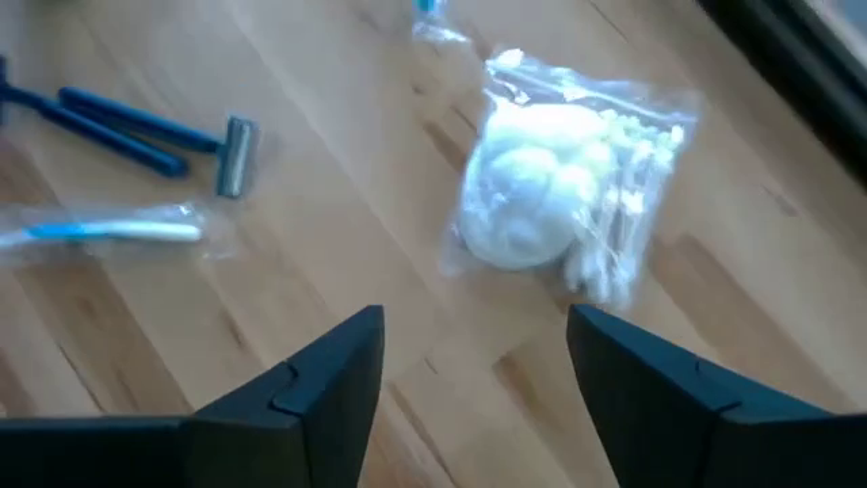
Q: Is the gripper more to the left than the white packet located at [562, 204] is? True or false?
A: true
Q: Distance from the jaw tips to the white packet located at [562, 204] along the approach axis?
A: Close to 8.0 cm.
